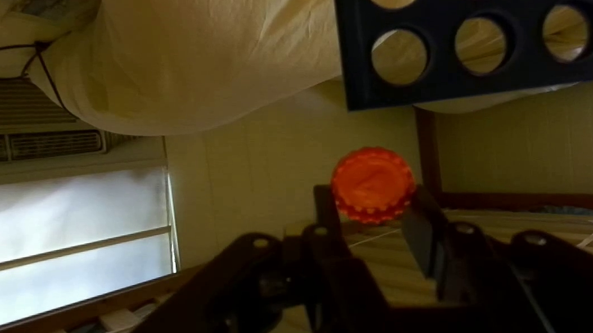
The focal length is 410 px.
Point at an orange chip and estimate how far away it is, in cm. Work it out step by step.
Location: (373, 184)
Endpoints: (361, 148), (385, 222)
Size in pixels = √((385 − 361)² + (222 − 148)²) = 78 px
Actual size ≈ 3.1 cm
Distance from the camera = focal length × actual size ÷ size in pixels = 410 × 3.1 ÷ 78 = 16.3 cm
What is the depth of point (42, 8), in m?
0.520
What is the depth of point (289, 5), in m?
0.459
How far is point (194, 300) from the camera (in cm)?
9.6
